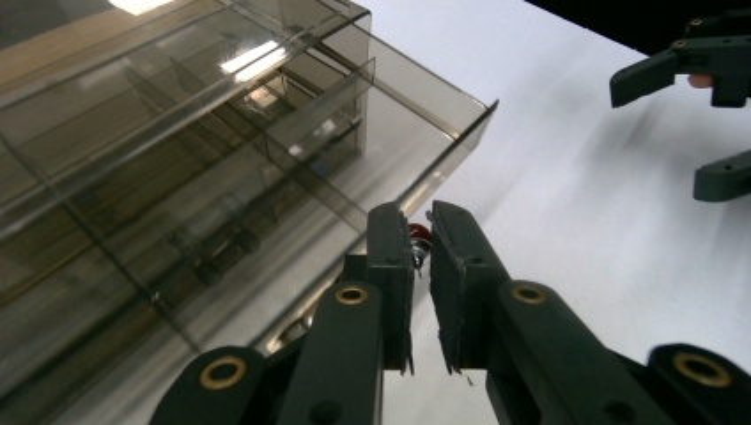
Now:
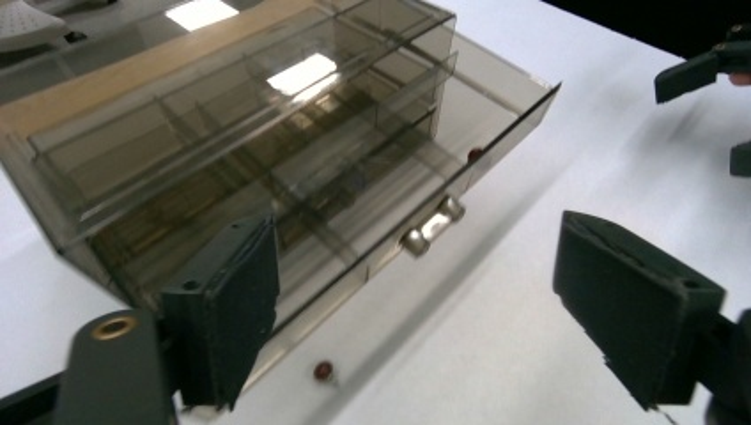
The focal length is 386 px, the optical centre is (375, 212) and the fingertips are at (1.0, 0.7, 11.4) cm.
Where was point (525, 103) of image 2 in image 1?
[459, 123]
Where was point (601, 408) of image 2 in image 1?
out of view
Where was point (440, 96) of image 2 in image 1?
[363, 107]
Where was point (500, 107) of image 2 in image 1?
[432, 125]
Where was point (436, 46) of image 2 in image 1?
[351, 49]
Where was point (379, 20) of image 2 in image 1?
[282, 13]
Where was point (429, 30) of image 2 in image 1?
[340, 30]
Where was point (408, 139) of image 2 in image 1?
[328, 158]
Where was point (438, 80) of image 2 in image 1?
[358, 90]
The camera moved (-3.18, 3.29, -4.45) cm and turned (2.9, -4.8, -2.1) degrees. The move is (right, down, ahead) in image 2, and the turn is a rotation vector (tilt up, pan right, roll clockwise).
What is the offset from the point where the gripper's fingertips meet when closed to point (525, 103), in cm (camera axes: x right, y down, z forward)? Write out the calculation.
Same point in image 1: (459, 123)
Lens distortion: small
Without the rotation = (459, 123) rotated by (-2.9, 4.8, 2.1) degrees = (495, 145)
Disparity in y = 145 − 103 = 42 px
Pixels from centre = 145 − 212 = -67 px
Depth = (focal length × move down − pixels from centre × move ahead) / disparity = (386 × 3.29 − (-67) × (-4.45)) / 42 = (1269.94 − 298.15) / 42 = 971.79 / 42 = 23.1 cm
Right of the camera = (x − centre x) × depth / focal length = (525 − 375) × 23.1 / 386 = 9.0 cm
Down from the camera = (y − centre y) × depth / focal length = (103 − 212) × 23.1 / 386 = -6.5 cm
From the fingertips = (right, down, depth) − fingertips = (9.0, -6.5, 23.1) − (1.0, 0.7, 11.4) = (8.0, -7.2, 11.7) cm
Between the fingers? no
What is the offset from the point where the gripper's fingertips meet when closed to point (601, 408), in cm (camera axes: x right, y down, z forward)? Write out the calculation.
Same point in image 1: out of view, so can't triangulate
Depth by eye ≈ 20.4 cm
Right of the camera ≈ 12.1 cm
Down from the camera ≈ 10.5 cm
From the fingertips = (right, down, depth) − fingertips = (12.1, 10.5, 20.4) − (1.0, 0.7, 11.4) = (11.1, 9.8, 9.0) cm
Between the fingers? no
